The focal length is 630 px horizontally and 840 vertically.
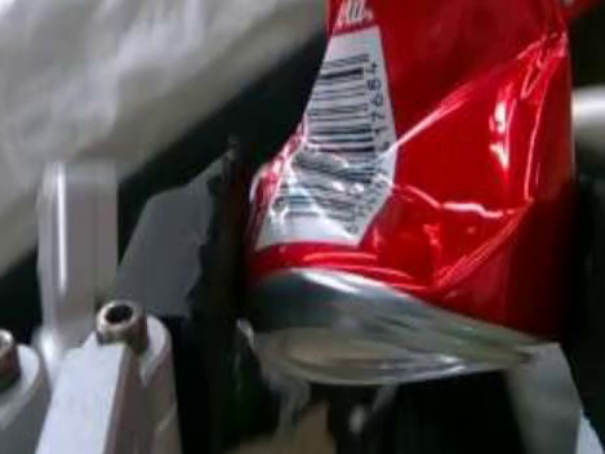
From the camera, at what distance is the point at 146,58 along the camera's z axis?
1.874 feet

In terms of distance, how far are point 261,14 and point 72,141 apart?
7.48 inches

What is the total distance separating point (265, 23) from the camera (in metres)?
0.59

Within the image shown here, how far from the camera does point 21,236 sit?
0.57m

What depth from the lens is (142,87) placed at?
1.891ft

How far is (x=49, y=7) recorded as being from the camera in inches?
21.44

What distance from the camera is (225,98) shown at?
608mm

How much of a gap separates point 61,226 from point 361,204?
0.655 ft

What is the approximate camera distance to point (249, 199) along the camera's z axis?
0.387 ft

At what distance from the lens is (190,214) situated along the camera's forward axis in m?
0.10

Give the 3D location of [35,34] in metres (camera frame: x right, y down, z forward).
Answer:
(-0.227, -0.124, 0.545)

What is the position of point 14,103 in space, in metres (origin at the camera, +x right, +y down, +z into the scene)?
(-0.245, -0.080, 0.550)

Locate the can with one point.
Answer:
(436, 141)

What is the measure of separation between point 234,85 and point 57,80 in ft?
0.51
